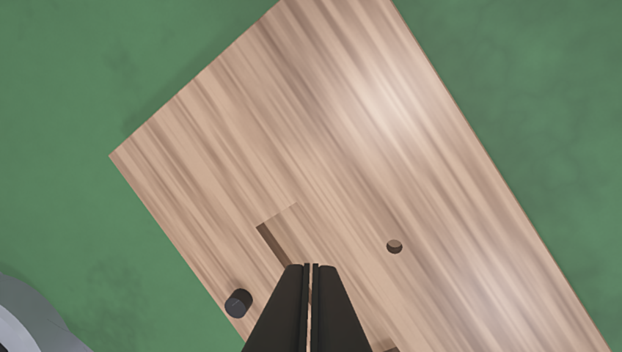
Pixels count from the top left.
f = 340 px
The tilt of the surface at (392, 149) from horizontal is 0°.
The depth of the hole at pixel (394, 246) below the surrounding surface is 0.005 m.
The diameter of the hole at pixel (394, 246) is 0.006 m.
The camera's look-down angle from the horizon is 69°.
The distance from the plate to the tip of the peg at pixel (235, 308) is 0.007 m.
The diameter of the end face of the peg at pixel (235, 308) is 0.010 m.
